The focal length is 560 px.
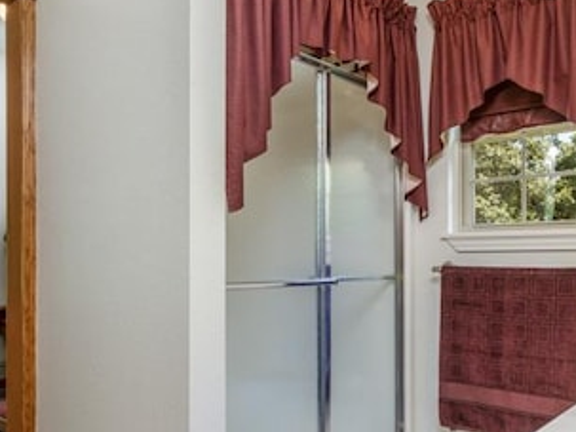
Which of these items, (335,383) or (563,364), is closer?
(563,364)

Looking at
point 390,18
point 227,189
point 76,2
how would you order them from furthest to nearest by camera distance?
point 390,18, point 76,2, point 227,189

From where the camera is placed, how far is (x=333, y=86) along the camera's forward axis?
2.48m

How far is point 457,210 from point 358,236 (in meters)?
0.47

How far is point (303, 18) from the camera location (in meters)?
2.11

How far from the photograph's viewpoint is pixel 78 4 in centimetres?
212

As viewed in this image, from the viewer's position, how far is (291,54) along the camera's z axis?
203 cm

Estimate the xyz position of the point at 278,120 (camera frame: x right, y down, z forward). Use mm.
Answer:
(-25, -373, 2297)

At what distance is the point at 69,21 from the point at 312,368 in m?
1.61

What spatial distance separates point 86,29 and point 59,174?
52 cm

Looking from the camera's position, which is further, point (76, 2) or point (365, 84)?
point (365, 84)

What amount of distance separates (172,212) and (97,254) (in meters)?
0.44

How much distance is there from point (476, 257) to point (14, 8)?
212cm

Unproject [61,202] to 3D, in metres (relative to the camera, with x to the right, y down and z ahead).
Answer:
(-0.81, -0.04, 2.15)

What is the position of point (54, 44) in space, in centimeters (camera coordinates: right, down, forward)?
(-85, -62, 225)

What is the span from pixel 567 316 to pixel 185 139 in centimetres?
153

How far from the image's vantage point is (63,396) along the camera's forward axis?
6.88ft

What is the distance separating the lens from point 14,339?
2.28 m

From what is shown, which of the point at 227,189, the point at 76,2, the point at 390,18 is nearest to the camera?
the point at 227,189

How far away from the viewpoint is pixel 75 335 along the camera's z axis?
2.05 meters

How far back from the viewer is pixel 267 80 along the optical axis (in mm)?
1934

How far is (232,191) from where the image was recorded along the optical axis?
1762mm
